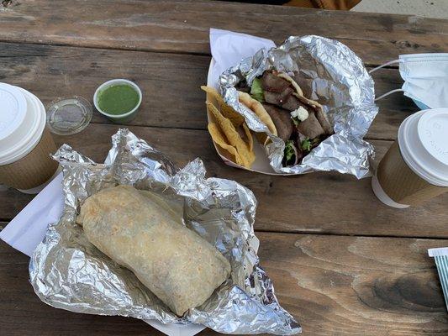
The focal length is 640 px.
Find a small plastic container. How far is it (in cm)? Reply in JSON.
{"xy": [124, 115], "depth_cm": 85.8}
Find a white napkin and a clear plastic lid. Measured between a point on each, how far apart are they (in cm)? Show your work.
White napkin: at (232, 49), depth: about 92.5 cm
Clear plastic lid: at (69, 115), depth: about 87.3 cm
Difference across the image: about 24.4 cm
Depth difference = 92.5 - 87.3 = 5.2 cm
Straight-line distance = sqrt(difference across the image^2 + depth difference^2) = sqrt(24.4^2 + 5.2^2) = 24.9 cm
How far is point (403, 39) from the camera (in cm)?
99.6
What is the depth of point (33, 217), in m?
0.777
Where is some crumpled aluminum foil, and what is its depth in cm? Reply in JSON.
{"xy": [203, 215], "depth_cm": 81.5}
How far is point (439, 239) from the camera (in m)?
0.850
